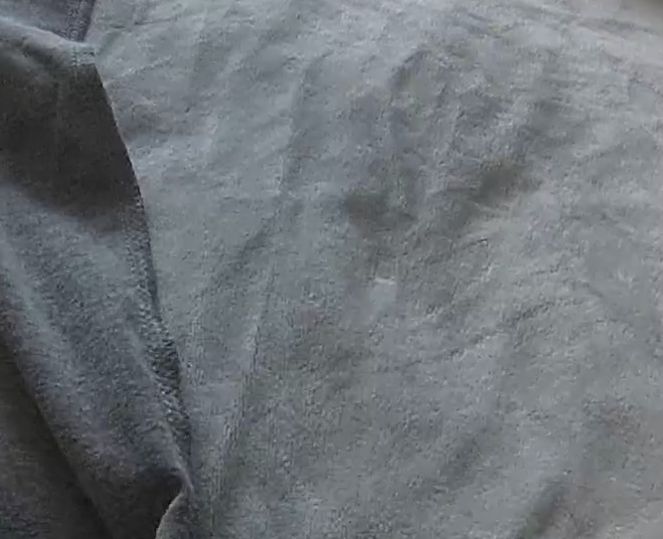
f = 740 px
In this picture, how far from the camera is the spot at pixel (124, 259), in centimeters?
19.4 centimeters
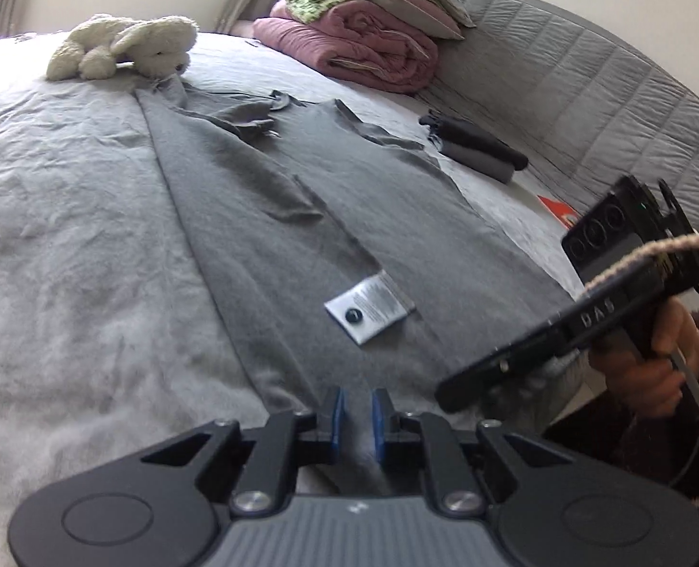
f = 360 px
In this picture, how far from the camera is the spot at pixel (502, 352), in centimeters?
15.2 centimeters
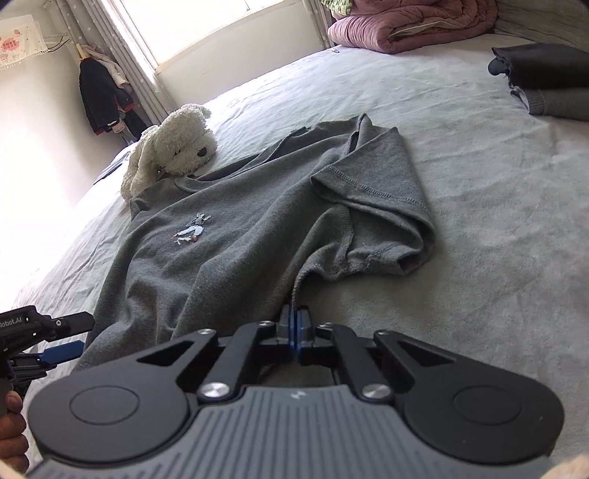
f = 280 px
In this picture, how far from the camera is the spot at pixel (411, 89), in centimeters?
36.1 centimeters
